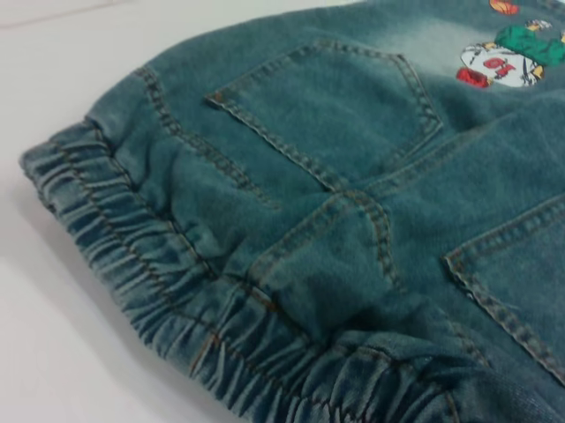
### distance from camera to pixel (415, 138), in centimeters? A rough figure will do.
Roughly 34 cm.

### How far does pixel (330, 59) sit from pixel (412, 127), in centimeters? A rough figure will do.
Roughly 8 cm.

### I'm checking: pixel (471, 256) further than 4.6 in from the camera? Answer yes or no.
Yes.

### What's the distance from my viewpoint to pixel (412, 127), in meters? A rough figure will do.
Roughly 0.35 m.

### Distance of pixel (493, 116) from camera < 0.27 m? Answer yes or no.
No.

